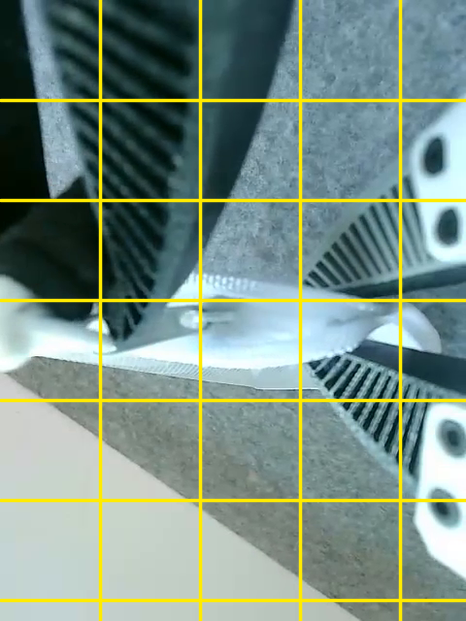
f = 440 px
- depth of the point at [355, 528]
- 358 millimeters.
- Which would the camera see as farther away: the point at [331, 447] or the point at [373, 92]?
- The point at [331, 447].
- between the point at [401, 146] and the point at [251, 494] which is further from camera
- The point at [251, 494].
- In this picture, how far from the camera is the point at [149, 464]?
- 438 millimeters.
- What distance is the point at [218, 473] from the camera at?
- 399 millimeters.
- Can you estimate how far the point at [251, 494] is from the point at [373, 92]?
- 328 millimeters.
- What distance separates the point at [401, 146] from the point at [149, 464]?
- 362 millimeters.
